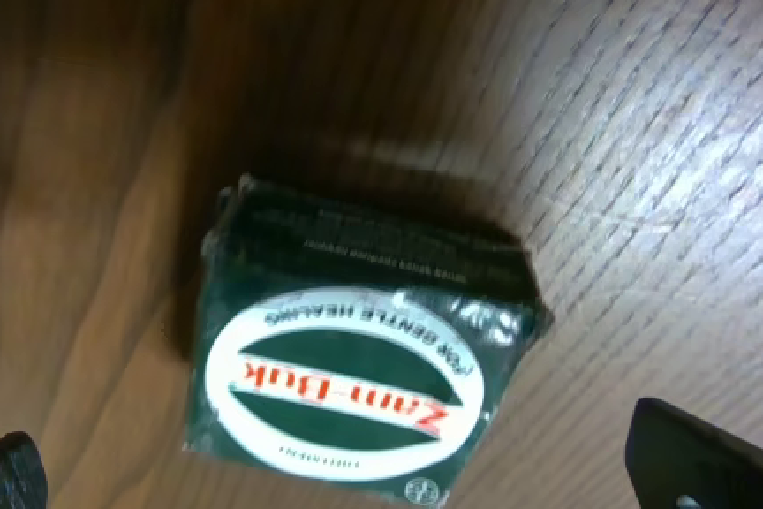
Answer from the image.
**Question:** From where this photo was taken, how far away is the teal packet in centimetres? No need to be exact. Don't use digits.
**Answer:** ten centimetres

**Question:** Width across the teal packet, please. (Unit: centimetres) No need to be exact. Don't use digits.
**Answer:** six centimetres

